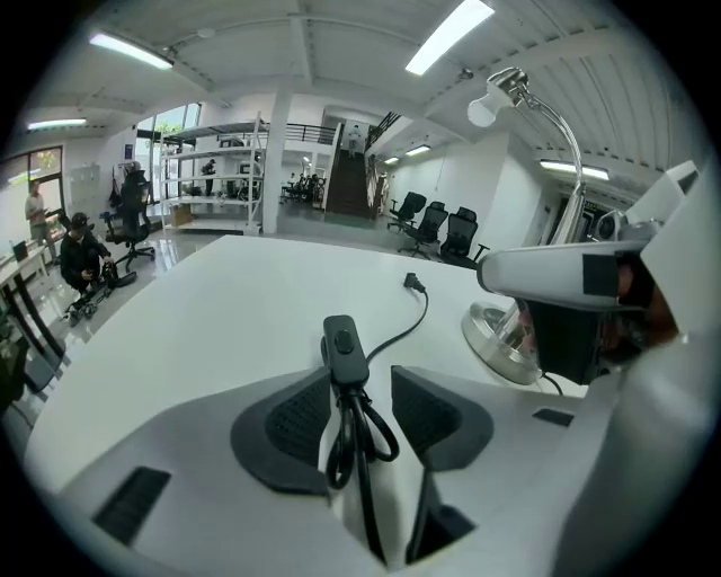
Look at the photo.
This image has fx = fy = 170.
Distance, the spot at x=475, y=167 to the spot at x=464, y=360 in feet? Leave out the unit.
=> 13.1
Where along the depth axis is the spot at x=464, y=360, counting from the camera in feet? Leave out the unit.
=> 0.6
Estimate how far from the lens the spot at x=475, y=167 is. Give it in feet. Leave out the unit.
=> 8.4
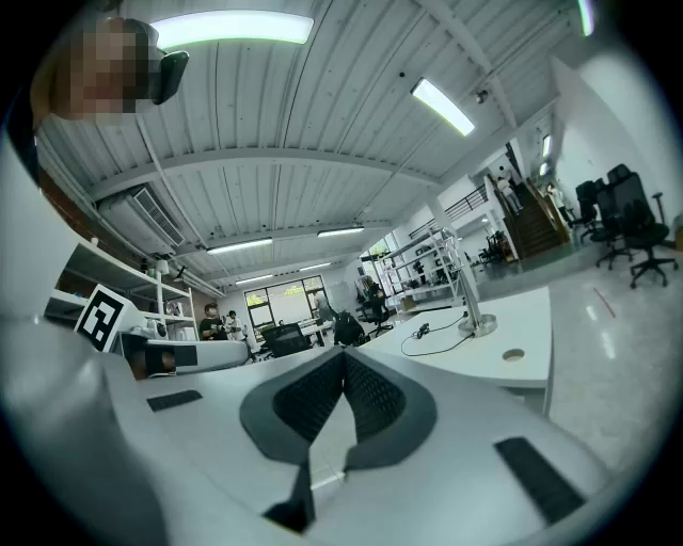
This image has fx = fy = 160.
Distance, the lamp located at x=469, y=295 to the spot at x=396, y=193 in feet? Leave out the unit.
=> 11.2
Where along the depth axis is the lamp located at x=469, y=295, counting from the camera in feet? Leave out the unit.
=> 1.6
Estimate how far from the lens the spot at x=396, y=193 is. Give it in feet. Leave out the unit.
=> 10.8
